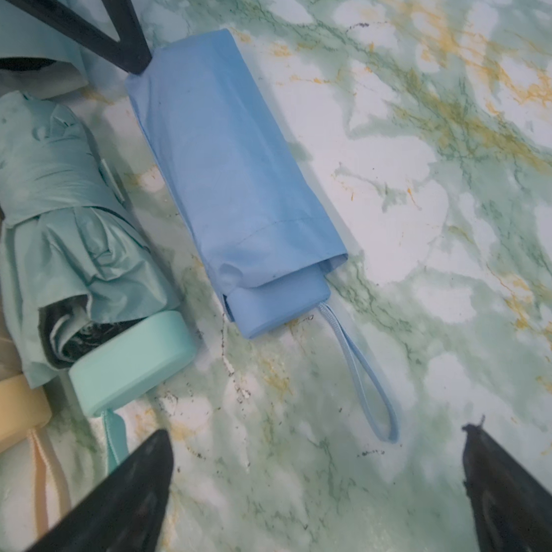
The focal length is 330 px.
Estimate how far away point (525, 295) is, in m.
0.210
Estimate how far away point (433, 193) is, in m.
0.227
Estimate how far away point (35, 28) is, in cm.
20.2
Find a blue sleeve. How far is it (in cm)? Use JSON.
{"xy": [227, 164], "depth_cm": 18.0}
